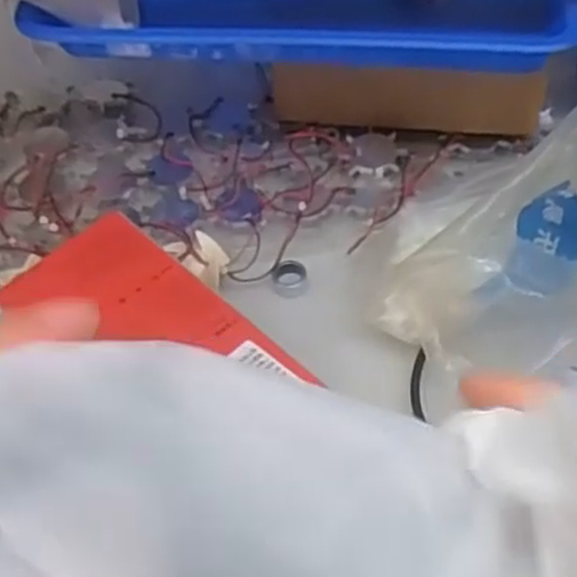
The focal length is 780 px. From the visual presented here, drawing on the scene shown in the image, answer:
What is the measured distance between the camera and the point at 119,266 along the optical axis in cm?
44.5

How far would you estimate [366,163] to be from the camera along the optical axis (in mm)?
562

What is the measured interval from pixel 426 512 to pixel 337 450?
0.021 meters

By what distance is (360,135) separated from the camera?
57.5cm

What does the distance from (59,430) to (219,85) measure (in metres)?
0.529

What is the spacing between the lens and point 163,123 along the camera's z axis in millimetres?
609

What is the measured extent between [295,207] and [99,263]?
154 millimetres

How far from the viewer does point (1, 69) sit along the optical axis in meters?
0.665

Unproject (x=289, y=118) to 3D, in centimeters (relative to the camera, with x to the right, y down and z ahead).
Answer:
(0.3, -11.6, 59.5)

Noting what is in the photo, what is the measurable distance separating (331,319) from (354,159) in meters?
0.124

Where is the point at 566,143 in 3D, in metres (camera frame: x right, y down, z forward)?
(0.155, -0.079, 0.445)

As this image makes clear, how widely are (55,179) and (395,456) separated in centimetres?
48.5

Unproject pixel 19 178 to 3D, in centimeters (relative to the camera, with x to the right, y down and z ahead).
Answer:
(-18.1, -7.0, 58.4)

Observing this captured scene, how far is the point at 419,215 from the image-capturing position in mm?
505

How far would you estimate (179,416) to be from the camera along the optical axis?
144mm

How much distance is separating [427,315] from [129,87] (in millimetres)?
316

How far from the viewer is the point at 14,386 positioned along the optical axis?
138 millimetres

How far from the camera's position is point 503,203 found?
1.450 ft
